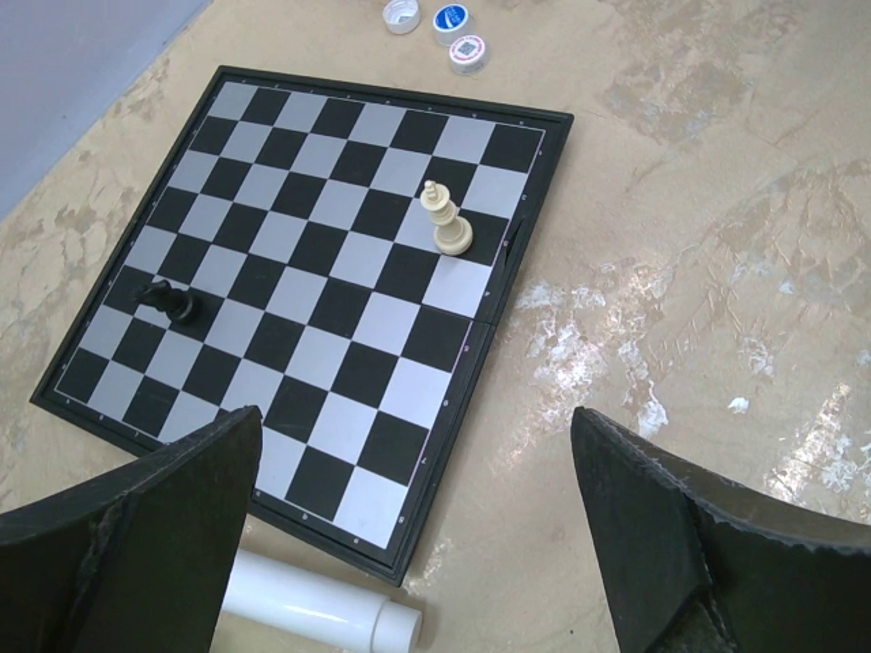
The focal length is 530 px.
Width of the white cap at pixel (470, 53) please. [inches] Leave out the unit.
1.2

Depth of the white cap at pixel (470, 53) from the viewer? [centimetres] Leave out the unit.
40.9

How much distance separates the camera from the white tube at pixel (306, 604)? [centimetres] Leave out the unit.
28.7

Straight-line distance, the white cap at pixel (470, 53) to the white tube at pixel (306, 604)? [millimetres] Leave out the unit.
396

